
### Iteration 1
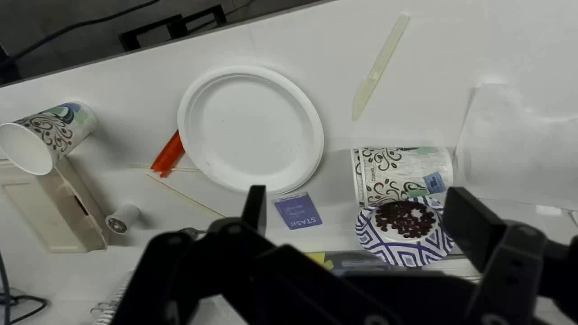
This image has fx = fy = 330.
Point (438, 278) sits 3.7 in from the camera.
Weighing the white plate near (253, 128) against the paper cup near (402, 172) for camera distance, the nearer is the paper cup.
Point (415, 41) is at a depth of 15.8 in.

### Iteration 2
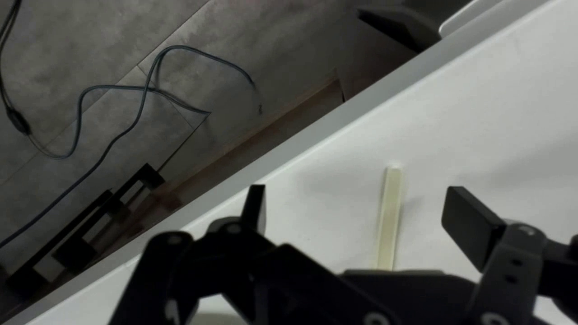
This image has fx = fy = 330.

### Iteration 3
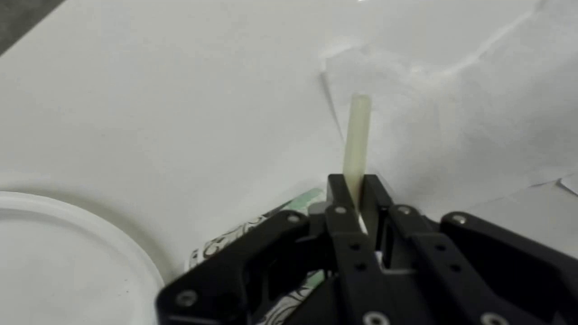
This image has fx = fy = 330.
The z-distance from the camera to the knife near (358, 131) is 6.5 in.

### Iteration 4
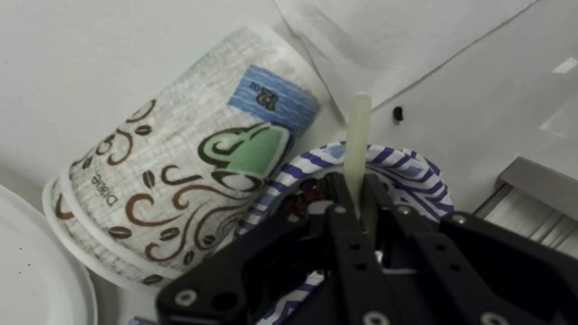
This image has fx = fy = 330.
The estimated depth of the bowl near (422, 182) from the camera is 8.1 in.
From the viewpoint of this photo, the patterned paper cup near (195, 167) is 5.5 in away.
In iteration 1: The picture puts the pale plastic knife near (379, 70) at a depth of 16.9 in.
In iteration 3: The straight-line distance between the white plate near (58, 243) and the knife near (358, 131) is 10.6 in.
